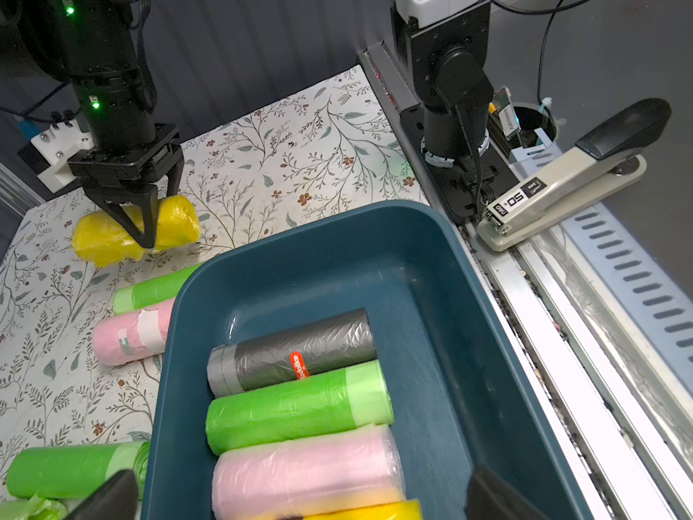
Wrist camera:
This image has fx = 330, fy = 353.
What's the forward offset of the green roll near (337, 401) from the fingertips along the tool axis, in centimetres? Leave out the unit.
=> 12.1
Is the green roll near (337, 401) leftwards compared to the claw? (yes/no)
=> no
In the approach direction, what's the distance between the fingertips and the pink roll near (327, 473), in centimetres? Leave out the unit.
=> 8.0
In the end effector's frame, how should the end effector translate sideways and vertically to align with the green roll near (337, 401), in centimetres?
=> 2.8 to the right and 8.5 down
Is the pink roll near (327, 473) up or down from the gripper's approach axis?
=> down
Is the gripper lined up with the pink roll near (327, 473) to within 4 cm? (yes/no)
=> no
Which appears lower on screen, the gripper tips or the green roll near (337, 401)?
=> the gripper tips
